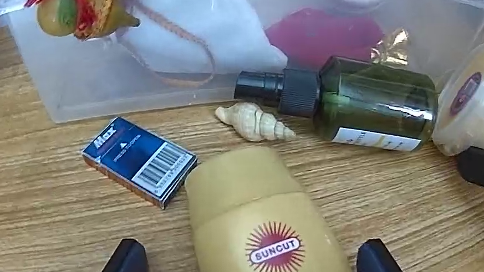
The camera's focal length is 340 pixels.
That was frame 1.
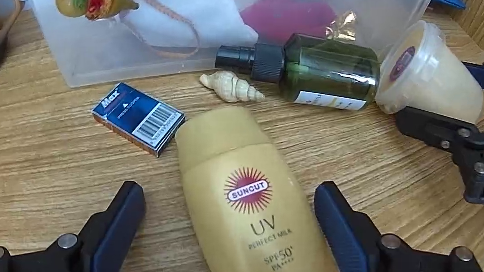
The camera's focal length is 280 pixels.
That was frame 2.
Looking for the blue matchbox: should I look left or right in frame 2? left
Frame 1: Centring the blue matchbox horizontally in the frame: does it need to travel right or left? right
